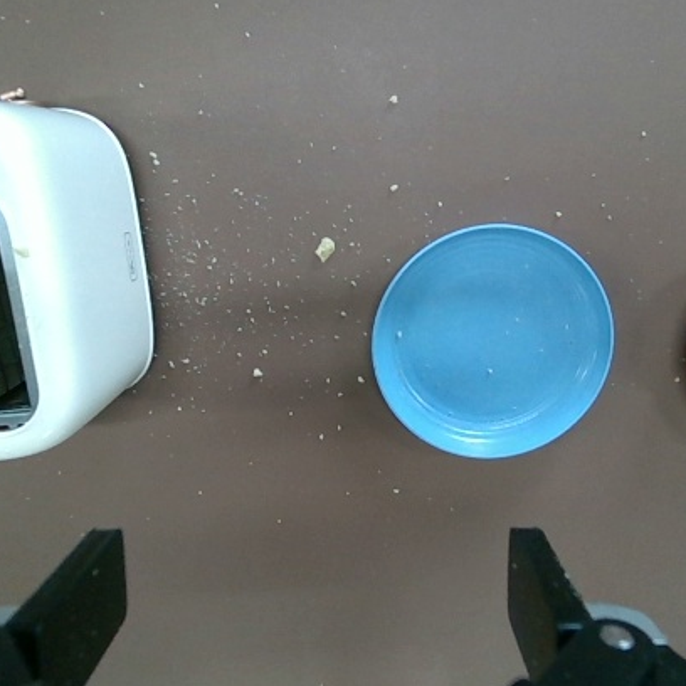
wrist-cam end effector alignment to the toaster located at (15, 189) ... Left by 7.3 in, up by 4.1 in.
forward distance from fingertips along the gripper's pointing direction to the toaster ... 8.5 in.
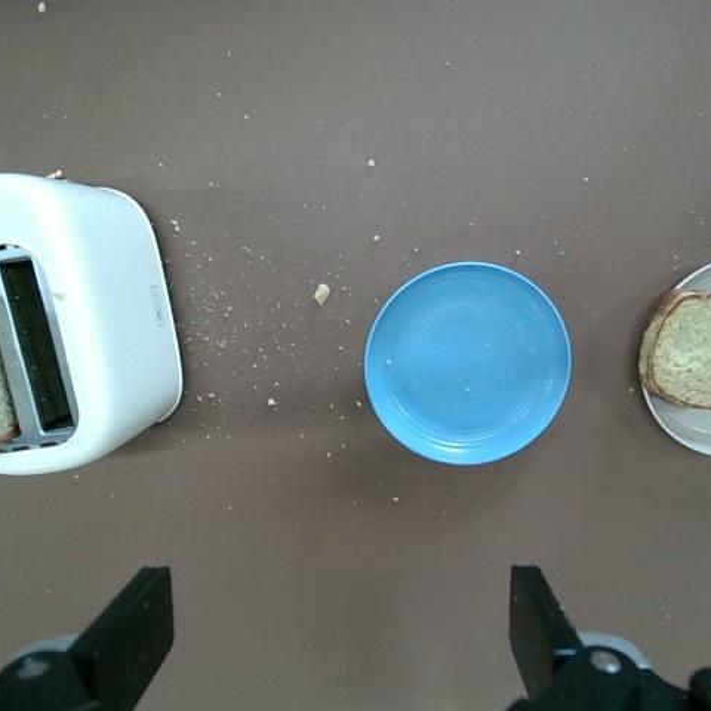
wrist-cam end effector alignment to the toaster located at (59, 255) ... Left by 8.5 in, up by 4.6 in.
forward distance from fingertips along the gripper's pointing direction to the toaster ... 9.8 in.
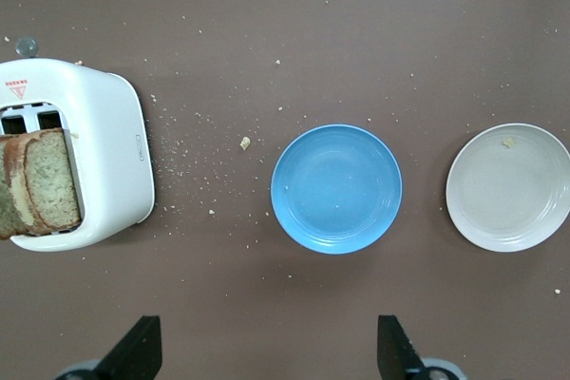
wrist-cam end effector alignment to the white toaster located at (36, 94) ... Left by 10.9 in, up by 5.5 in.
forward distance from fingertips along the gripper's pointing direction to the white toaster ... 10.0 in.
